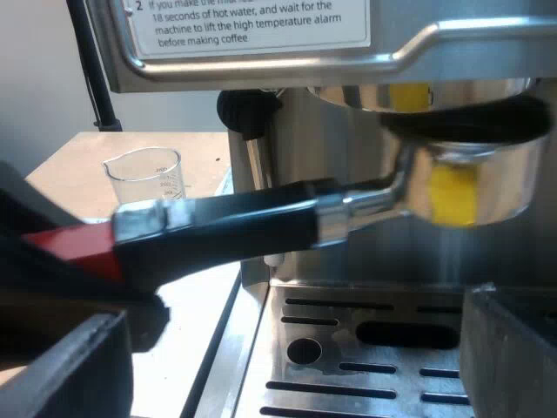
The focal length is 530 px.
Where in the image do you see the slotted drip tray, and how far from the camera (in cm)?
(409, 317), 31.1 cm

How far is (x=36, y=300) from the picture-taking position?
0.163 metres

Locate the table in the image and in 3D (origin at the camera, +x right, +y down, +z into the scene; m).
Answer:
(69, 165), at (-0.266, -0.065, 0.657)

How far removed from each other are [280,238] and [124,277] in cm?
5.6

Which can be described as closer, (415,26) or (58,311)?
(415,26)

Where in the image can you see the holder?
(460,187)

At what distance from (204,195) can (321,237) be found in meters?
0.382

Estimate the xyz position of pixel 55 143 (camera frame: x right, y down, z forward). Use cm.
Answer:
(-51.7, -16.9, 119.9)

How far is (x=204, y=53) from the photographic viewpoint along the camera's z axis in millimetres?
159

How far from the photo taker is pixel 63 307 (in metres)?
0.173

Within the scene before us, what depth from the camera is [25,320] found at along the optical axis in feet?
0.571

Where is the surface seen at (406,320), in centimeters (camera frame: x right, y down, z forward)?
(6.9, 5.9, 31.0)

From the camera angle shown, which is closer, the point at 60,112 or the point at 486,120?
the point at 486,120

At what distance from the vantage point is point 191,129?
1.174 meters

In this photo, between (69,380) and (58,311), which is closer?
(69,380)

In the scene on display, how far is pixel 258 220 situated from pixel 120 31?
2.94 inches

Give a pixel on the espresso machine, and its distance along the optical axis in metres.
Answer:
(262,51), 0.156 metres

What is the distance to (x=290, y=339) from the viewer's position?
0.304 meters

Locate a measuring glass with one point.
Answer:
[144,174]

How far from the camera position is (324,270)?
0.338 metres

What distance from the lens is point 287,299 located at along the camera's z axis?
33.3 cm

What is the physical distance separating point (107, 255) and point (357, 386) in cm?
15.2
